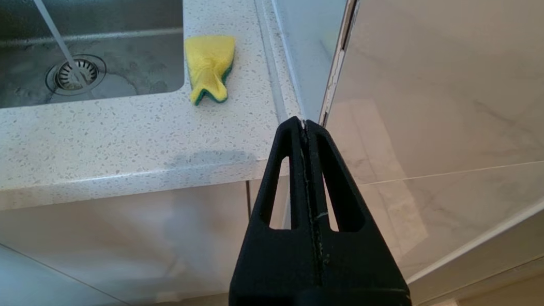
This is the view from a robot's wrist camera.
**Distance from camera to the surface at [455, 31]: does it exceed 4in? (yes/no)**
yes

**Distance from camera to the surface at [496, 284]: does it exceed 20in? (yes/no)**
yes

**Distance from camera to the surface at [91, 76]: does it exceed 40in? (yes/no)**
no

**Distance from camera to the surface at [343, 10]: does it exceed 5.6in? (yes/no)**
yes

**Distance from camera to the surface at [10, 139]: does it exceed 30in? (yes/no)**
no

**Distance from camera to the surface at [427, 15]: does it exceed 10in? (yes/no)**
no

